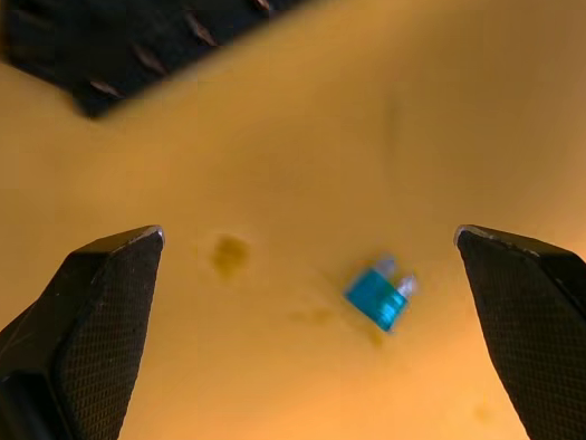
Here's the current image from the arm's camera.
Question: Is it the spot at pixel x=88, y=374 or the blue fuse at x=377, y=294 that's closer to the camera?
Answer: the spot at pixel x=88, y=374

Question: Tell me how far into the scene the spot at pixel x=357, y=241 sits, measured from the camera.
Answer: 5.4 inches

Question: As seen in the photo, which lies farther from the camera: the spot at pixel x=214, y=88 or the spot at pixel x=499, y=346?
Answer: the spot at pixel x=214, y=88

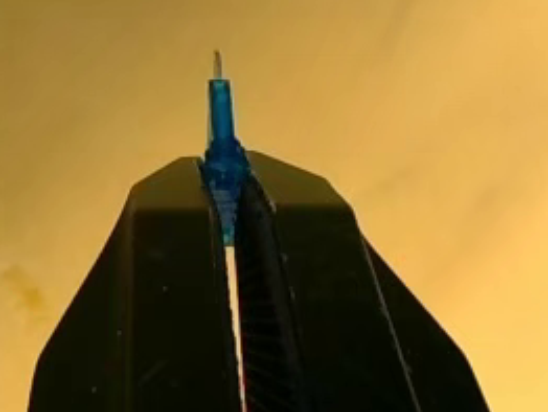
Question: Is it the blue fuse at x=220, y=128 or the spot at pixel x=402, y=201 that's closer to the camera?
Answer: the blue fuse at x=220, y=128

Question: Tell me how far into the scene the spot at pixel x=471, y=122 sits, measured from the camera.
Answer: 6.1 inches

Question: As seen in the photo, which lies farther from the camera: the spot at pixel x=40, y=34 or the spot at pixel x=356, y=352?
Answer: the spot at pixel x=40, y=34

